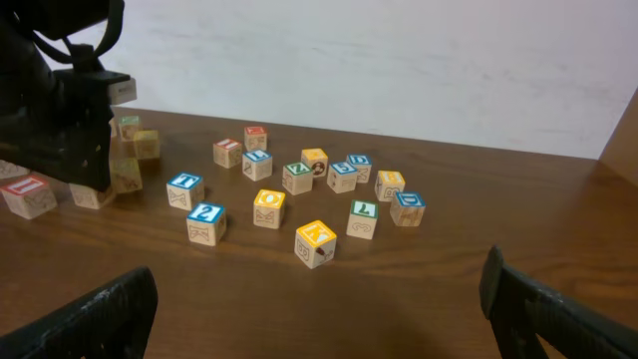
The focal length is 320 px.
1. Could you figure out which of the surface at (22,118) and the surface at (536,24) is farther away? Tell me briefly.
That would be the surface at (536,24).
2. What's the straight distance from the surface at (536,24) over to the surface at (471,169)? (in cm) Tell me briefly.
It comes to 25.4 cm.
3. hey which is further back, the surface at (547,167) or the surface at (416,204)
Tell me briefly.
the surface at (547,167)
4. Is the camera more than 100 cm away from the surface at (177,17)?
Nope
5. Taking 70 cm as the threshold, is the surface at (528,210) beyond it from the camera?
Nope
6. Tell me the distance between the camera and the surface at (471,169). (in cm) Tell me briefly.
Around 53.5 cm.
